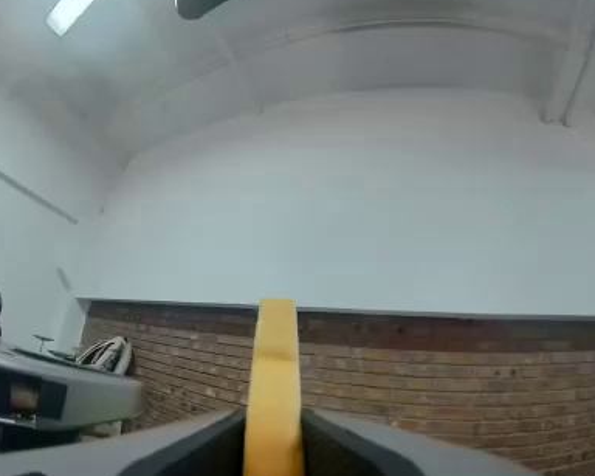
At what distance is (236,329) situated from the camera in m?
1.11

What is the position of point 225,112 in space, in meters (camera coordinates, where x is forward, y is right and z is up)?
(1.900, -0.580, 1.073)

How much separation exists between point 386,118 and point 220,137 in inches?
47.71

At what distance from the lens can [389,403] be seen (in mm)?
761

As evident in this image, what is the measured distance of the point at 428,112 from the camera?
139.9cm

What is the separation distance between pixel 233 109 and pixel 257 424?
2.19 m

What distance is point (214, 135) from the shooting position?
187.6 cm

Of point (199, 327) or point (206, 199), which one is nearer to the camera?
point (199, 327)

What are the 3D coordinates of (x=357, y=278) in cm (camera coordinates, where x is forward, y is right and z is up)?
(94.7, 24.7, -16.0)

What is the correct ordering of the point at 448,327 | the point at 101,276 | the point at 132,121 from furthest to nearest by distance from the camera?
the point at 132,121 → the point at 101,276 → the point at 448,327

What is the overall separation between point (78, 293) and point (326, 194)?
2.08 metres

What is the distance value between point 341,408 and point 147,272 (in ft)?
4.42

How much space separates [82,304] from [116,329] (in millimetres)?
599

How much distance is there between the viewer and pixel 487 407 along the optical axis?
2.107 feet

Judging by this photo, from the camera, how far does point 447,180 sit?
1.09 meters

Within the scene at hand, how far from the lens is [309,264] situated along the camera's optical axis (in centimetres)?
103.7

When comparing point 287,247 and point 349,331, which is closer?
point 349,331

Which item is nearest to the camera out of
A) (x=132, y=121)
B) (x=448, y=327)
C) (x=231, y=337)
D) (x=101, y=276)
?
(x=448, y=327)

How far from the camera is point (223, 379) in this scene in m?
0.98

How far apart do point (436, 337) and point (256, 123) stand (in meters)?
1.81

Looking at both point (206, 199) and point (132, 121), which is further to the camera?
point (132, 121)

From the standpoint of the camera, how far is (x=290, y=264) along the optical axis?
1.06 m

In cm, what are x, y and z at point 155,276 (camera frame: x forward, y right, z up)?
(127.0, -85.6, -20.2)
